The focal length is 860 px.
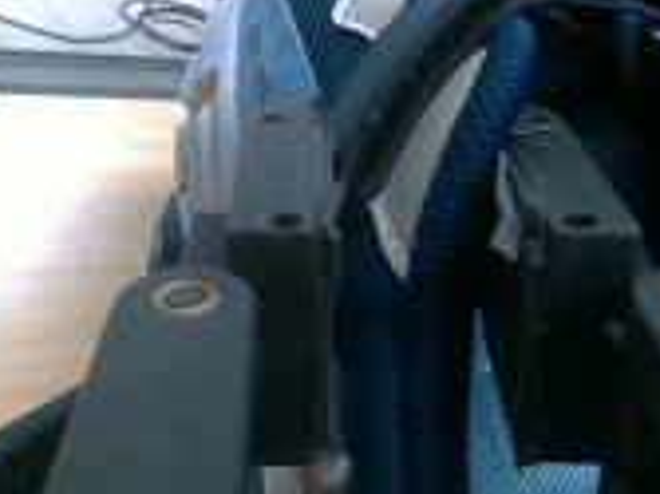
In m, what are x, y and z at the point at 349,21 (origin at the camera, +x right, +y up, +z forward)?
(0.003, 0.039, 0.145)

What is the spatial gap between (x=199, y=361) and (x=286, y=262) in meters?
0.017

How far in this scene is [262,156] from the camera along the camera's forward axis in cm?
9.4

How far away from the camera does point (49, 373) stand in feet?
1.225

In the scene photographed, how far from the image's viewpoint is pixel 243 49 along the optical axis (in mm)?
147

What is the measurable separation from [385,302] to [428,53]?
2.9cm

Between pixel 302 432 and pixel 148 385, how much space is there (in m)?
0.024

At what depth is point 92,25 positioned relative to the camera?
202.9 centimetres

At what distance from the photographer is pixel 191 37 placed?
2167 millimetres

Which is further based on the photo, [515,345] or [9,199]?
[9,199]

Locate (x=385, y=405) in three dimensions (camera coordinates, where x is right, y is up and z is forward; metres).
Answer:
(0.006, -0.017, 0.096)

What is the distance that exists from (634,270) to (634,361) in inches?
0.41

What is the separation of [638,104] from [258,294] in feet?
0.269

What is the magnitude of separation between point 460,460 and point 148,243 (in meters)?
0.385

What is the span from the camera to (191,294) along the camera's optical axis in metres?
0.077

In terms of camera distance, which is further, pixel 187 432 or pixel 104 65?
pixel 104 65

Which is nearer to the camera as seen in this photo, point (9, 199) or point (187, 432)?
point (187, 432)

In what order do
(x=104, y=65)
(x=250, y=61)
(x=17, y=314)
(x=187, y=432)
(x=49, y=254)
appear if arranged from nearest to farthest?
(x=187, y=432) → (x=250, y=61) → (x=17, y=314) → (x=49, y=254) → (x=104, y=65)

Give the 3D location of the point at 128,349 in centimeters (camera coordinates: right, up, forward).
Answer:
(-1.6, -0.8, 7.0)

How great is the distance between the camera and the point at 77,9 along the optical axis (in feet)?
6.763

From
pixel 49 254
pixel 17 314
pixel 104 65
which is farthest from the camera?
pixel 104 65

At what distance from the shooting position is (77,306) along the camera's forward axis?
410 millimetres

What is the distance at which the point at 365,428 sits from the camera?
0.096 meters
